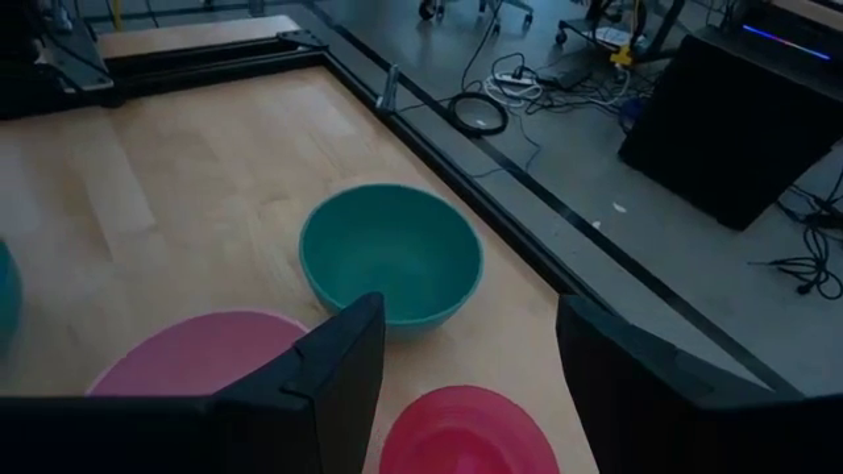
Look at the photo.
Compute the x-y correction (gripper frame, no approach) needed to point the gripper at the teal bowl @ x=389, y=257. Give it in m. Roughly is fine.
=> 0.05 left, then 0.11 down
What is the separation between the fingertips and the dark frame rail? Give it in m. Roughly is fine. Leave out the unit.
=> 0.40
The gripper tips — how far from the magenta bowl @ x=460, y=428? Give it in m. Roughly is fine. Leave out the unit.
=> 0.25
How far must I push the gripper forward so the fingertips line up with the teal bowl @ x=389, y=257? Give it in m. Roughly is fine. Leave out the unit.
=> 0.29
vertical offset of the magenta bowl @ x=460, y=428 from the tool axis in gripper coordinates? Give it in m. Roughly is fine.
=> 0.19 down
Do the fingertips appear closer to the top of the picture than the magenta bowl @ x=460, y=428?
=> yes
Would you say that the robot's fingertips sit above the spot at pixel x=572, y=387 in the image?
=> yes
